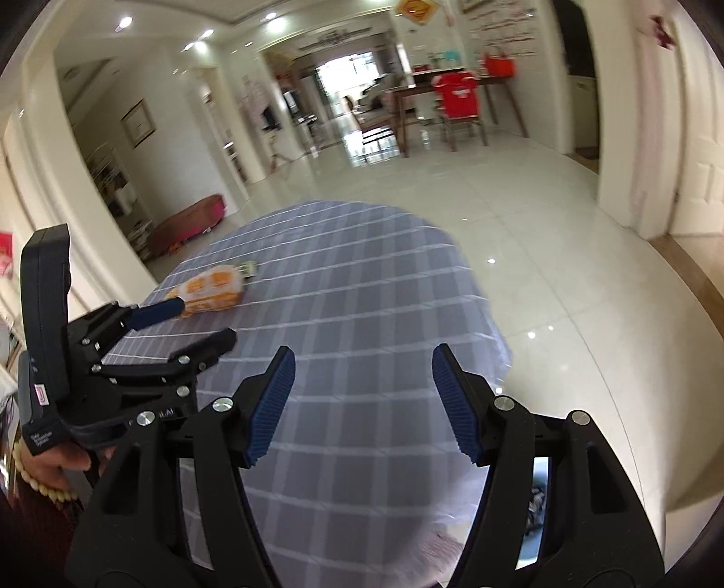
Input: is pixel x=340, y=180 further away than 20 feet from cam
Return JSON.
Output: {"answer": false}
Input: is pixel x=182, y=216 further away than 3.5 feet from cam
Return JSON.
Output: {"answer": true}
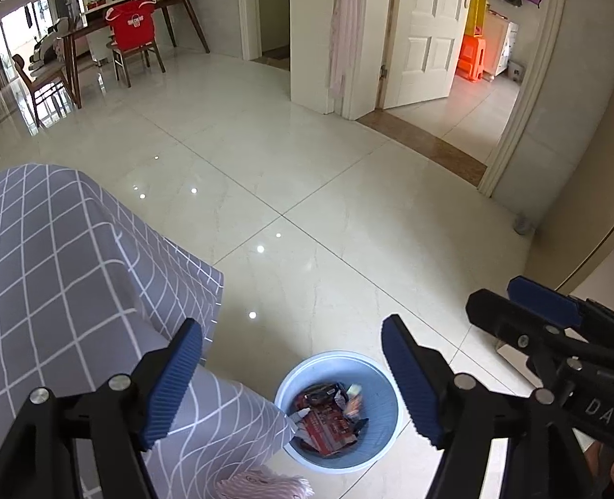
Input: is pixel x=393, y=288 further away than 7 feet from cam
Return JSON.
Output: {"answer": false}
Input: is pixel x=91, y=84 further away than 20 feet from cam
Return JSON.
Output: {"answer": false}
